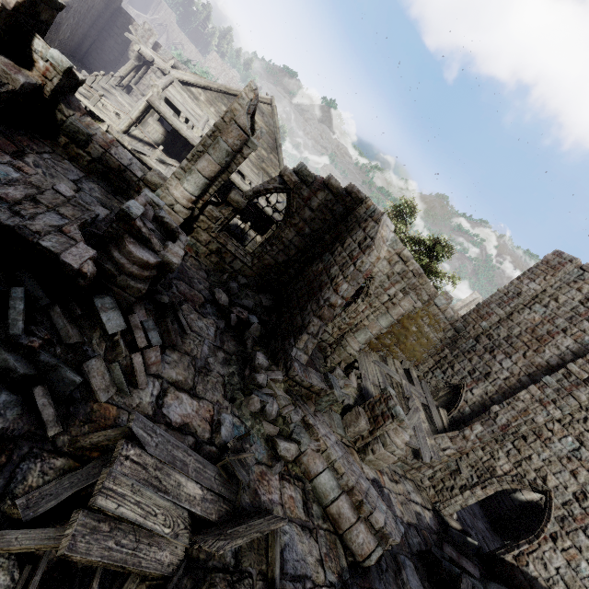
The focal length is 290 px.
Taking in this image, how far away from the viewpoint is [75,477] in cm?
370

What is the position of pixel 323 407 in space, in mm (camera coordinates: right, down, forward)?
(916, 3562, 9305)

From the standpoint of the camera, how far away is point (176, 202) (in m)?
9.48

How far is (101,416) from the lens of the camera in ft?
15.2

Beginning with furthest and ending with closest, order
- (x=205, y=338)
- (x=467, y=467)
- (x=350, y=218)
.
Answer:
1. (x=467, y=467)
2. (x=350, y=218)
3. (x=205, y=338)

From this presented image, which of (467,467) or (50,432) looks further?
(467,467)

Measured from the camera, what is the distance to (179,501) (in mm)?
4172

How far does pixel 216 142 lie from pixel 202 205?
2113 millimetres

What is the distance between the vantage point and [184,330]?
7504 mm

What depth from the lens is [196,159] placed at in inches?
368

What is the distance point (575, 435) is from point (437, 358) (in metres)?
6.20

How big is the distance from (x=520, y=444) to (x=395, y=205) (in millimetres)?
18732

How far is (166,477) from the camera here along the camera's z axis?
4.08m

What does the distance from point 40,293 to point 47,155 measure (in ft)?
19.2

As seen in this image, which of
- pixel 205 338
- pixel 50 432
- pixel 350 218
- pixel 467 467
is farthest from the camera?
pixel 467 467

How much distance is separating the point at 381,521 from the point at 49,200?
30.5 ft

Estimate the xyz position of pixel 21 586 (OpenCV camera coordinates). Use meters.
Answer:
(-2.72, 2.91, 2.93)

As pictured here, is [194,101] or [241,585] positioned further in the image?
[194,101]

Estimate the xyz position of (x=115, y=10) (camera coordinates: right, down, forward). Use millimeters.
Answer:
(-14825, -23514, 24391)

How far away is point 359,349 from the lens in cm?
1473

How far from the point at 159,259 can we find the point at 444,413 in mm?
14776

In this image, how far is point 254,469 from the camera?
634 centimetres

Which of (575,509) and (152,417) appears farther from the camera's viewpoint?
(575,509)
